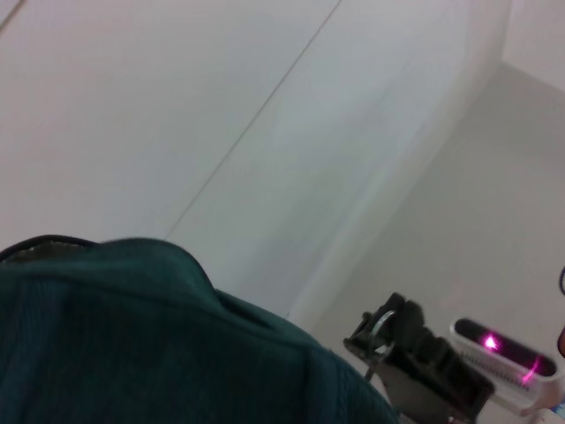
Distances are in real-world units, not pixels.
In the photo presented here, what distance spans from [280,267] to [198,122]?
0.54 m

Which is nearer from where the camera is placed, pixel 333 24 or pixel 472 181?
pixel 333 24

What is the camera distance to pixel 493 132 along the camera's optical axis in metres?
1.61

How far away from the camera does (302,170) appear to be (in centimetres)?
93.8

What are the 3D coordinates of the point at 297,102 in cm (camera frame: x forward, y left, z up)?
(78.7, -3.0, 16.5)

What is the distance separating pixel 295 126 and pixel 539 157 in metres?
1.05

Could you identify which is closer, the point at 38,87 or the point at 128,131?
the point at 38,87

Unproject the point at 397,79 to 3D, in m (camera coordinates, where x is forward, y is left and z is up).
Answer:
(1.040, -0.232, 0.261)

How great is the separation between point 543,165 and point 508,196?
135mm

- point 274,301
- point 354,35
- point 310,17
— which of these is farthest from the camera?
point 274,301

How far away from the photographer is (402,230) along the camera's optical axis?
5.199 ft

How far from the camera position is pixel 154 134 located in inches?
23.21

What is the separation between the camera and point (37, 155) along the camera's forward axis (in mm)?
489

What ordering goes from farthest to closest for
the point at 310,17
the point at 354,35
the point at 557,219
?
the point at 557,219, the point at 354,35, the point at 310,17

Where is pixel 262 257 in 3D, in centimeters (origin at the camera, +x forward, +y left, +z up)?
(101.6, 2.7, -8.1)

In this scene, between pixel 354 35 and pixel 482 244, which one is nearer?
pixel 354 35

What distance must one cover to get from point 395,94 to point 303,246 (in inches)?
14.40

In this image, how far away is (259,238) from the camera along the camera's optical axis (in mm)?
957

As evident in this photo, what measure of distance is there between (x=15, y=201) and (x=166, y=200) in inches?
8.08

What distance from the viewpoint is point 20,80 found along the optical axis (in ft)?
1.42

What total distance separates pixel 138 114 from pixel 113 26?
10.2 cm

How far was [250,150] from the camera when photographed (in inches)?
30.02

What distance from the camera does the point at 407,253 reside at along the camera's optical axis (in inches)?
61.79
